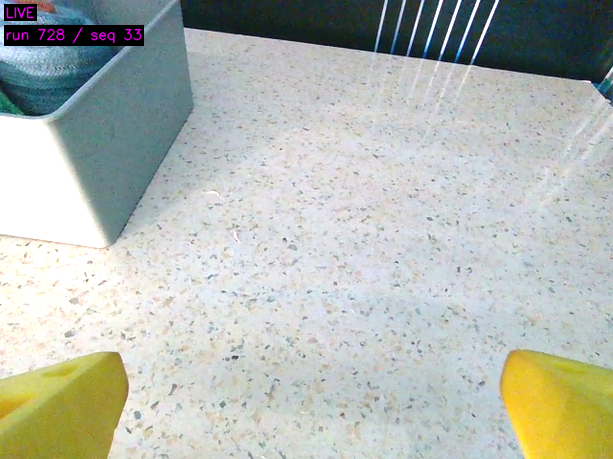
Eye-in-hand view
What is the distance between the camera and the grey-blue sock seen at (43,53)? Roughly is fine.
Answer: 6in
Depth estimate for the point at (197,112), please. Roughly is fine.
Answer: 11in
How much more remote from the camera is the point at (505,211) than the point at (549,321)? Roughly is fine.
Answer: 2in
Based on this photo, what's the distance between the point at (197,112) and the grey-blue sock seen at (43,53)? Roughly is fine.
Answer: 5in
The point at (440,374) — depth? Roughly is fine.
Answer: 7in
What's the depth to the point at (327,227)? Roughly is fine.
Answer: 9in
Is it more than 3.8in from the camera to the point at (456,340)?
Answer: yep
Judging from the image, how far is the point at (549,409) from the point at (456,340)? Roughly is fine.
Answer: 4in
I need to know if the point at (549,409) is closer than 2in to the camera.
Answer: nope
